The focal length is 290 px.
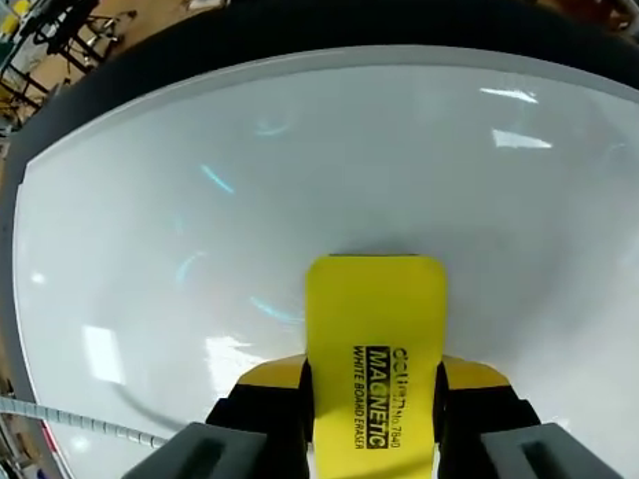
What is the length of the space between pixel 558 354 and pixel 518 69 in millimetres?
164

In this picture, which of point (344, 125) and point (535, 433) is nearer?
point (535, 433)

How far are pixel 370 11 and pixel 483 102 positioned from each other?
9.1 cm

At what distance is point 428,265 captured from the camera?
8.7 cm

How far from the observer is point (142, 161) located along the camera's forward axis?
15.0 centimetres

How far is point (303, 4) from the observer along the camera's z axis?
0.146 m

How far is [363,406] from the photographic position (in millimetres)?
87

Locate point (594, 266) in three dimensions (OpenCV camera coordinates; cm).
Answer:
(14.3, 1.6, 10.1)

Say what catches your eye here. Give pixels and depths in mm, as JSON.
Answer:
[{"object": "whiteboard", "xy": [340, 162], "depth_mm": 129}, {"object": "yellow eraser", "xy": [378, 354], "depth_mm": 86}]

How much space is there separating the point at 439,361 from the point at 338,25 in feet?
0.590

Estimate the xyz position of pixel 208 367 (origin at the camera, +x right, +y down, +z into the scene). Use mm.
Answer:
(-59, 64, 131)

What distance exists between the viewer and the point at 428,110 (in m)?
0.124

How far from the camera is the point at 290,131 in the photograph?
134 mm

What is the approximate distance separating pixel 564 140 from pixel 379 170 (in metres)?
0.108

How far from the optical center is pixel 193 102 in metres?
0.148

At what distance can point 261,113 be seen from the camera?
0.138 meters

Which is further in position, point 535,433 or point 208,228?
point 208,228

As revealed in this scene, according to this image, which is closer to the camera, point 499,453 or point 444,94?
point 499,453
